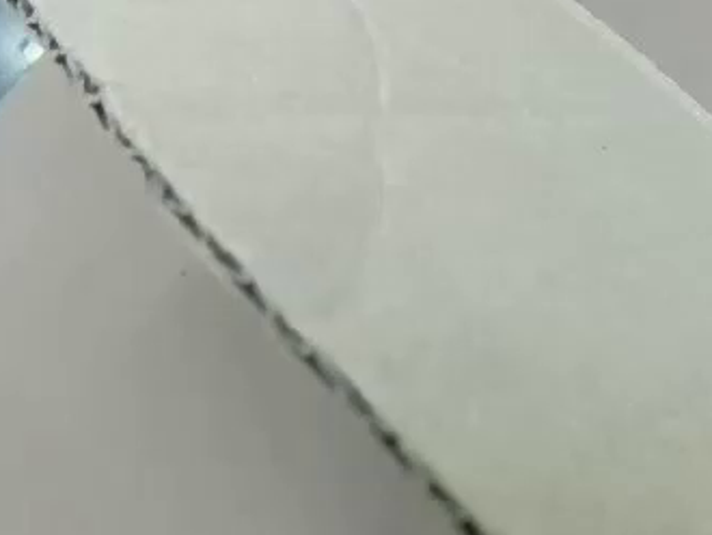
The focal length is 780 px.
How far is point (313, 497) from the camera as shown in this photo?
25.4cm

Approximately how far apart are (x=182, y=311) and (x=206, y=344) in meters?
0.016

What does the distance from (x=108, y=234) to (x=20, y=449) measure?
0.095 meters

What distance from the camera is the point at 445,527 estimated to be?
0.239 metres

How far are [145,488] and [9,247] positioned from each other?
0.127 metres

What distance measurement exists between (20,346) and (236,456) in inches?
4.45

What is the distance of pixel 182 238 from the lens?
29.5 cm

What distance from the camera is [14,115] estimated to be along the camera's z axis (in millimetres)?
340

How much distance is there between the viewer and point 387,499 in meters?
0.247

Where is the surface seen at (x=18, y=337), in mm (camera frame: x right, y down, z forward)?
(-143, 26, 309)

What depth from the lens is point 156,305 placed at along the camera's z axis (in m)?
0.291

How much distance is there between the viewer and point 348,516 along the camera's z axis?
24.9 centimetres

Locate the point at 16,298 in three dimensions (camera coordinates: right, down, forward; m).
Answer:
(-0.146, 0.010, 0.314)

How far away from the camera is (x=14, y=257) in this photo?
320mm

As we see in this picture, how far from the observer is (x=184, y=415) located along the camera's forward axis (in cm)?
27.6

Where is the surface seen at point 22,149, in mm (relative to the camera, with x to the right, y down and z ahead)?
(-151, -56, 332)
